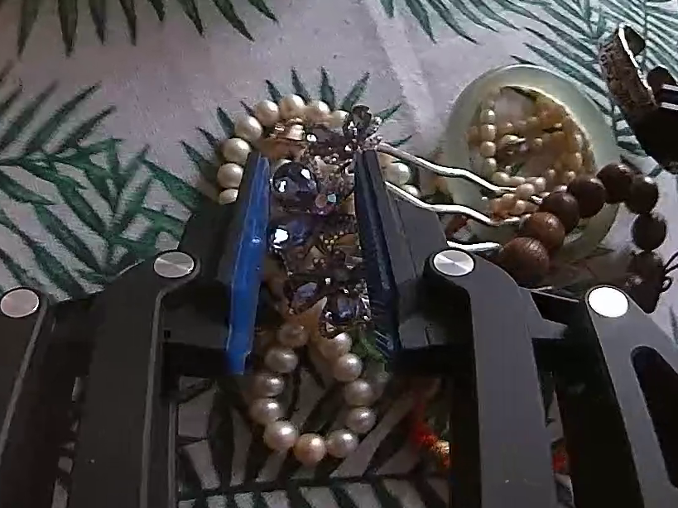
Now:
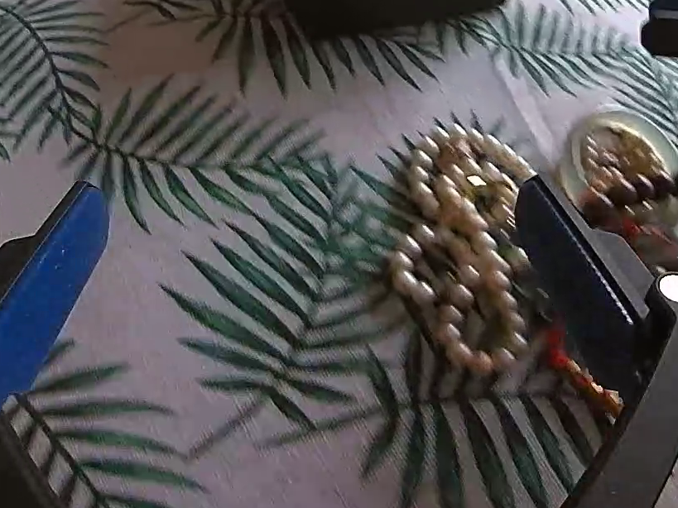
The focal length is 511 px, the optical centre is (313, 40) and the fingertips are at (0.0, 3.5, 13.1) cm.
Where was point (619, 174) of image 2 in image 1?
[529, 163]
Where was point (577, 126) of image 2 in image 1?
[472, 86]
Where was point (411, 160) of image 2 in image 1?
[224, 147]
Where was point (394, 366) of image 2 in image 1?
[198, 442]
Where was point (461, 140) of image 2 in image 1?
[295, 117]
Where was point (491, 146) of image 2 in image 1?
[336, 123]
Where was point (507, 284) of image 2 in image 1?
[349, 344]
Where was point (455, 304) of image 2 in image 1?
[274, 372]
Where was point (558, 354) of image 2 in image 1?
[423, 433]
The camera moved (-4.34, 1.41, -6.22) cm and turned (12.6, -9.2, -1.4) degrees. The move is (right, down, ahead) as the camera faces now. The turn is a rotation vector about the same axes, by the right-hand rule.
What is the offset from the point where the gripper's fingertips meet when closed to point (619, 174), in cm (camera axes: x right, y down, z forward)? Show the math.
Same point in image 1: (529, 163)
Lens distortion: too large to triangulate
Depth by eye ≈ 18.3 cm
Right of the camera ≈ 13.0 cm
Down from the camera ≈ 5.7 cm
From the fingertips = (right, down, depth) - fingertips = (13.0, 5.7, 18.3) - (0.0, 3.5, 13.1) = (13.0, 2.2, 5.2) cm
Between the fingers? no
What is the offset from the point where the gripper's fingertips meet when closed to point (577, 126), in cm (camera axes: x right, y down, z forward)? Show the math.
Same point in image 1: (472, 86)
Lens distortion: too large to triangulate
Depth by eye ≈ 21.6 cm
Right of the camera ≈ 12.5 cm
Down from the camera ≈ 4.1 cm
From the fingertips = (right, down, depth) - fingertips = (12.5, 4.1, 21.6) - (0.0, 3.5, 13.1) = (12.5, 0.6, 8.5) cm
Between the fingers? no
